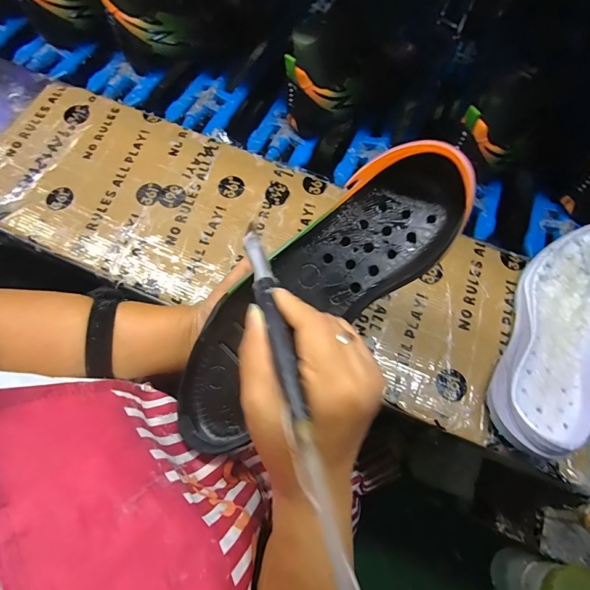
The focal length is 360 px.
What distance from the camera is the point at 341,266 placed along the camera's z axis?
0.948 ft

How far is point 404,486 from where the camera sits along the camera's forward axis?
3.300ft

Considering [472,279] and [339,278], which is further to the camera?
[472,279]

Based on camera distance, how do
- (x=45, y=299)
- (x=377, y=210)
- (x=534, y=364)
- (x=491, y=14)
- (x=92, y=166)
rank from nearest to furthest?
(x=377, y=210) < (x=45, y=299) < (x=534, y=364) < (x=92, y=166) < (x=491, y=14)

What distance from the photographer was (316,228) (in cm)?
29.3

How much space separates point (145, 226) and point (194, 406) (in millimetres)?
254

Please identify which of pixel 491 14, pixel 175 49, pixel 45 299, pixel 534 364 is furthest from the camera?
pixel 491 14

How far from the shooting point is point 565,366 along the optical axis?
0.372 meters

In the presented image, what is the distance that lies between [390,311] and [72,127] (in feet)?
1.614

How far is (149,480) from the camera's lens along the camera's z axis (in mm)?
201

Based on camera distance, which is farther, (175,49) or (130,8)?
(175,49)

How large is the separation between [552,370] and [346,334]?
30.1 centimetres

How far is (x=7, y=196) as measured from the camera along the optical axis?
0.457 meters

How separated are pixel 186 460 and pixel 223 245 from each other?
24.6 centimetres

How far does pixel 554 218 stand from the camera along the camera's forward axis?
20.57 inches

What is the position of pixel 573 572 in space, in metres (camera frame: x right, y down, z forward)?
(0.282, 0.282, 0.368)

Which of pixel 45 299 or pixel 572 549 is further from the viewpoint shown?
pixel 572 549

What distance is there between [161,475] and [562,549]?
1.476 feet

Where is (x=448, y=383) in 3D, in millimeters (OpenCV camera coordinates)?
(164, 95, 388)

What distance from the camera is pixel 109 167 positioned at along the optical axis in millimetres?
478

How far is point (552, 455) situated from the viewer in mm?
326

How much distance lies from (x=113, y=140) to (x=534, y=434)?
23.50 inches

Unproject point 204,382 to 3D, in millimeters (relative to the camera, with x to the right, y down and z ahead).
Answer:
(-77, 74, 306)
